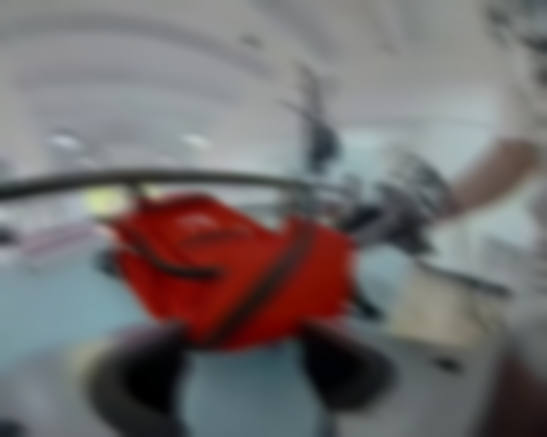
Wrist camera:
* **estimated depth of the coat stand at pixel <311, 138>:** 1.1m
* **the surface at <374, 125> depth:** 2.7m
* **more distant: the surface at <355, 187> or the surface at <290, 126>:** The surface at <290, 126>
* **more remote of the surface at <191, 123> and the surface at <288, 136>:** The surface at <191, 123>
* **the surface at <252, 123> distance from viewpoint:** 4.3m
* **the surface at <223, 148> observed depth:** 5.4m
